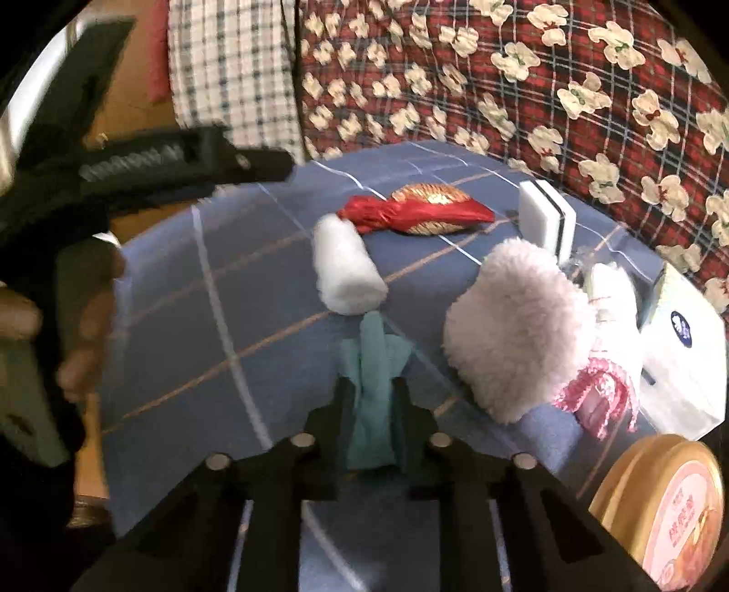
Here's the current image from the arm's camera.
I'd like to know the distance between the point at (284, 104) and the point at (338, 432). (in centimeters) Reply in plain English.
The actual distance between the point at (284, 104) and the point at (338, 432) is close to 89cm.
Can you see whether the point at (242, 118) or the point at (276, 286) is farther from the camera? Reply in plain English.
Of the two, the point at (242, 118) and the point at (276, 286), the farther is the point at (242, 118).
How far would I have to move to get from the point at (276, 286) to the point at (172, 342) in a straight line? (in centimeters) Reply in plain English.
The real-world distance between the point at (276, 286) and the point at (172, 342) is approximately 9cm.
